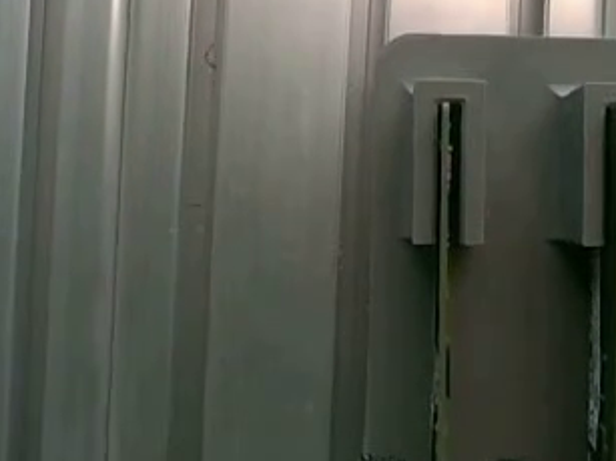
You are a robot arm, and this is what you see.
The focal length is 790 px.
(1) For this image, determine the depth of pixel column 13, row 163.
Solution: 8.0 inches
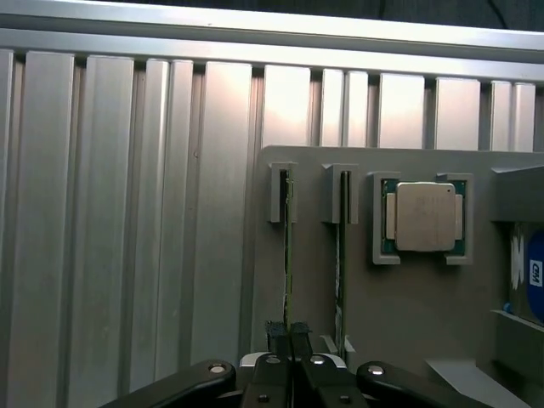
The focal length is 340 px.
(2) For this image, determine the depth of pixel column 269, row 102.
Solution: 8.9 inches
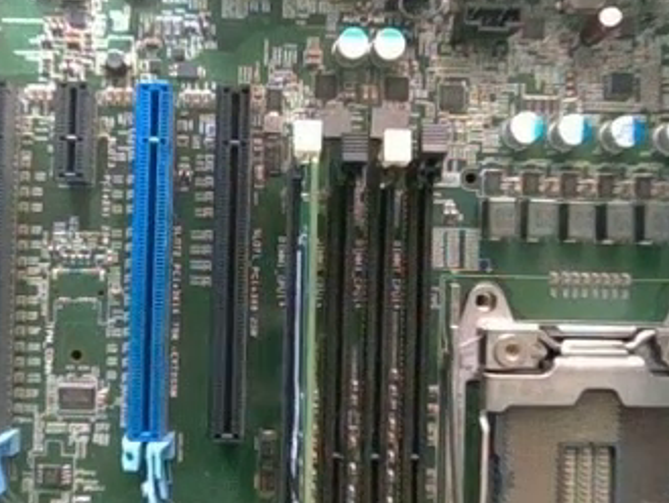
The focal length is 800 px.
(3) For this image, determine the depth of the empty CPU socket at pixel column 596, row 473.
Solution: 8.6 inches
